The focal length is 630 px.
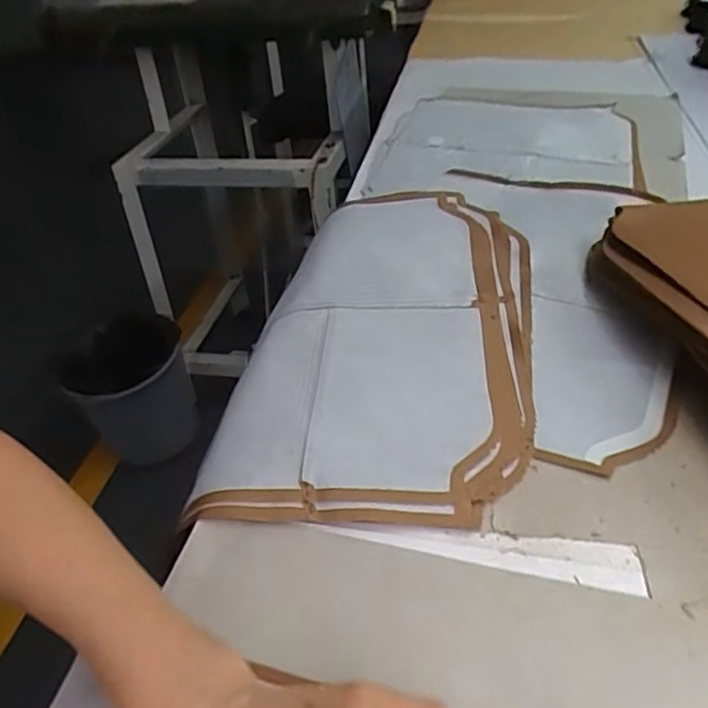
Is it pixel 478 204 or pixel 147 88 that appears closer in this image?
pixel 478 204

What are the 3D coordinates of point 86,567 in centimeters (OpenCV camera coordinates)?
(-12.9, 10.3, 30.4)

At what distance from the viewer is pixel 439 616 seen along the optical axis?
1.130ft

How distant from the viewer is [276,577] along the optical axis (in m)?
0.373

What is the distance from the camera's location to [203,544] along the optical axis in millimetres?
391

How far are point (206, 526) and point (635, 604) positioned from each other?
0.255m

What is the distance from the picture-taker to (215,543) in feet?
1.280

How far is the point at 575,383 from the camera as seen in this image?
501 millimetres

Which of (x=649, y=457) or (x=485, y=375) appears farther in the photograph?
(x=485, y=375)

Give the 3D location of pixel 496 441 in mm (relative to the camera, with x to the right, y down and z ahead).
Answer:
(98, 60, 437)

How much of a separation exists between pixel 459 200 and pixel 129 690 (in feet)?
1.914

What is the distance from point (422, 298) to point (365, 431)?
170mm

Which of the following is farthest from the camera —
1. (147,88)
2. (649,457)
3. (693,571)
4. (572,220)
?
(147,88)

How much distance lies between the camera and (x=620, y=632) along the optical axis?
335 millimetres

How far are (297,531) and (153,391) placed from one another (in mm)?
1033

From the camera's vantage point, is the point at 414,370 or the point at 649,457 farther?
the point at 414,370

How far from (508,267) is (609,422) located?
0.199 meters

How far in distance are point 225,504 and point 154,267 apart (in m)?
1.128

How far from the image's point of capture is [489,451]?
42.9cm

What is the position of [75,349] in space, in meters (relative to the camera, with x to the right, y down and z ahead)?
(-0.638, -0.010, 1.450)

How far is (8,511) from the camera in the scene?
312 mm

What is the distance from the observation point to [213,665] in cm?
28.9

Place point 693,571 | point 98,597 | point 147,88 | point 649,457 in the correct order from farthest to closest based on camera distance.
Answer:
point 147,88
point 649,457
point 693,571
point 98,597
